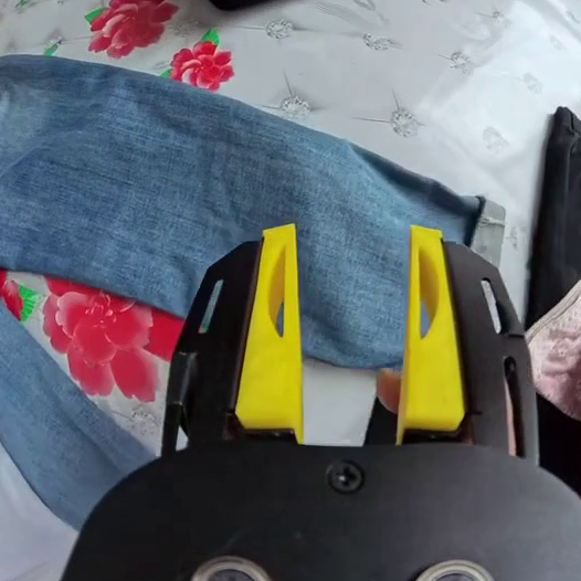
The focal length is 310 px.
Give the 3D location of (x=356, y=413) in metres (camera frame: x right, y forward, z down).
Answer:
(0.070, 0.335, 0.141)

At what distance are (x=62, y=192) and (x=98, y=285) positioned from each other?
12.0cm

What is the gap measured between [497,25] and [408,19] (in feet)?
0.552

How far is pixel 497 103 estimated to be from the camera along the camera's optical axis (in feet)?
1.009

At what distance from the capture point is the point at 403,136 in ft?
1.040

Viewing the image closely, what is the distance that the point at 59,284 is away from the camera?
33.6 cm

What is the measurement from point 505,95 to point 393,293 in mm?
337

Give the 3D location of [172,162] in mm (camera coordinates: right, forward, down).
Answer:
(-130, 302, -131)

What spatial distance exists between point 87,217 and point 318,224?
0.865 ft

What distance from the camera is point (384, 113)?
31.7 centimetres

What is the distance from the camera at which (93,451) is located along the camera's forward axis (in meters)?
0.328

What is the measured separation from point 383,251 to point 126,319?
0.292m

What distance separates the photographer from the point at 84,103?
30.4 centimetres

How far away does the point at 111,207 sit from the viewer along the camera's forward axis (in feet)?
1.021

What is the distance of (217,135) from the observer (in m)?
0.289

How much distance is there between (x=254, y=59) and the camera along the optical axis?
318 mm

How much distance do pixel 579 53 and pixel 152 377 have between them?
0.863 meters

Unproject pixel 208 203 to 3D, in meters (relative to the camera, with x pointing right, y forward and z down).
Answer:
(-0.086, 0.305, -0.086)
